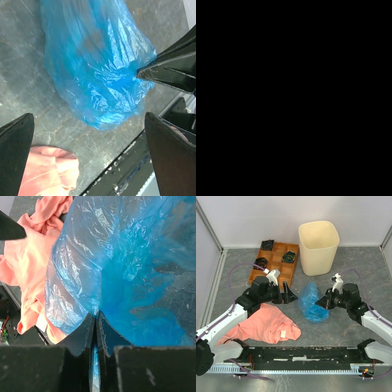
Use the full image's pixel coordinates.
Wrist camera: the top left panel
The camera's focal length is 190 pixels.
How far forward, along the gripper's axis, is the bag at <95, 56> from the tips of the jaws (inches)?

3.6

